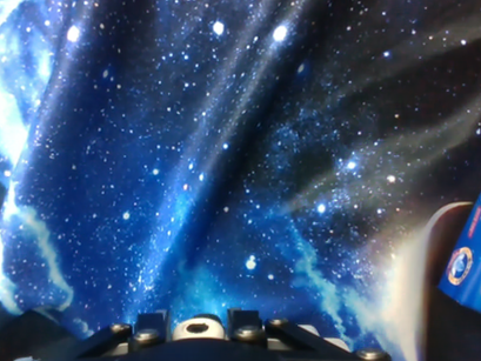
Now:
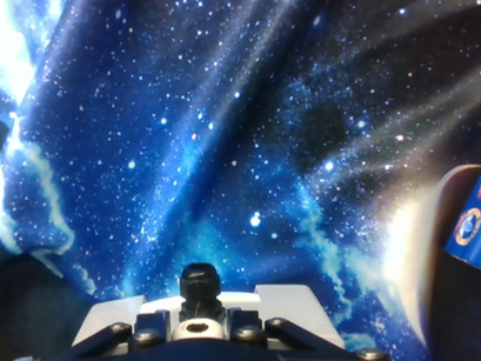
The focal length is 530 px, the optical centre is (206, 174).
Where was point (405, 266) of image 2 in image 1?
[401, 306]
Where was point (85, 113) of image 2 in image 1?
[78, 171]
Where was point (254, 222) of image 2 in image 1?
[250, 265]
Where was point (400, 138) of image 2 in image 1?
[391, 179]
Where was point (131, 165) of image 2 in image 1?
[125, 216]
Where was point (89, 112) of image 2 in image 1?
[82, 169]
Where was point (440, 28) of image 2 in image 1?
[424, 69]
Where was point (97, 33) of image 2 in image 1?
[85, 95]
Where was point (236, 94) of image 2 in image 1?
[225, 146]
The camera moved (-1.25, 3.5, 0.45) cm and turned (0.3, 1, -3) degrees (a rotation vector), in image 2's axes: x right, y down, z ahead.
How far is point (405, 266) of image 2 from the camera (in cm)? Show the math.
Match in image 1: (401, 306)
Lens distortion: small
Without the rotation = (401, 306) rotated by (-0.3, -1, 3) degrees = (384, 318)
Disparity in y = 318 - 266 = 52 px
Pixels from centre = 318 - 174 = 144 px
Depth = (focal length · move down - pixels from centre · move ahead) / disparity = (530 · 3.5 - 144 · 0.45) / 52 = (1855 - 64.8) / 52 = 1790.2 / 52 = 34.4 cm
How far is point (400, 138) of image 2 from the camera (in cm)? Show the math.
Match in image 1: (391, 179)
Lens distortion: small
Without the rotation = (391, 179) rotated by (-0.3, -1, 3) degrees = (380, 191)
Disparity in y = 191 - 138 = 53 px
Pixels from centre = 191 - 174 = 17 px
Depth = (focal length · move down - pixels from centre · move ahead) / disparity = (530 · 3.5 - 17 · 0.45) / 53 = (1855 - 7.65) / 53 = 1847.35 / 53 = 34.9 cm
